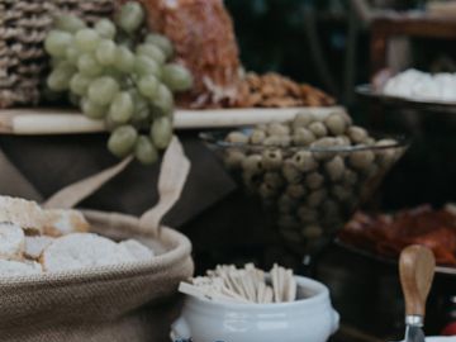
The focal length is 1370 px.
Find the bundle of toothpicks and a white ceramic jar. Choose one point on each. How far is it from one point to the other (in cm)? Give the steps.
Bundle of toothpicks: at (243, 285), depth ≈ 115.6 cm
White ceramic jar: at (264, 324), depth ≈ 111.2 cm
Offset across the image ≈ 3.9 cm
Depth offset = 115.6 - 111.2 = 4.4 cm
Distance = √(offset across the image² + depth offset²) = √(3.9² + 4.4²) = 5.9 cm
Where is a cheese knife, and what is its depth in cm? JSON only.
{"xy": [416, 294], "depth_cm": 113.6}
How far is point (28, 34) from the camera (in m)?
1.269
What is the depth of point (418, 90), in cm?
137.5
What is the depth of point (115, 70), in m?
1.256
